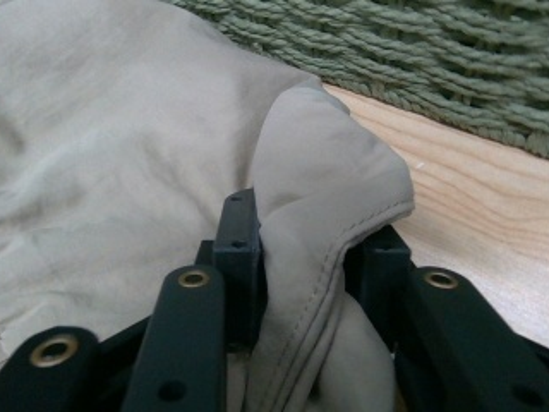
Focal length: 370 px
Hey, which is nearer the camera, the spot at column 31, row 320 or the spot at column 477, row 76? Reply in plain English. Between the spot at column 31, row 320 and the spot at column 477, row 76, the one closer to the camera is the spot at column 31, row 320.
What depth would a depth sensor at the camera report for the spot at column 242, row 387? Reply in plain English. The camera's distance to the spot at column 242, row 387 comes out to 0.074 m.
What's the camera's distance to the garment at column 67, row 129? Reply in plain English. Along the camera's viewing axis, the garment at column 67, row 129 is 0.125 m out.
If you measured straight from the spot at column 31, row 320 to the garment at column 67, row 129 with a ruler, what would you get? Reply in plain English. Straight-line distance, the spot at column 31, row 320 to the garment at column 67, row 129: 0.066 m.
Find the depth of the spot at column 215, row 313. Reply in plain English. The photo places the spot at column 215, row 313 at a depth of 0.061 m.
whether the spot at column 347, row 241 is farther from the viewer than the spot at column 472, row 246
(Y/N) N.
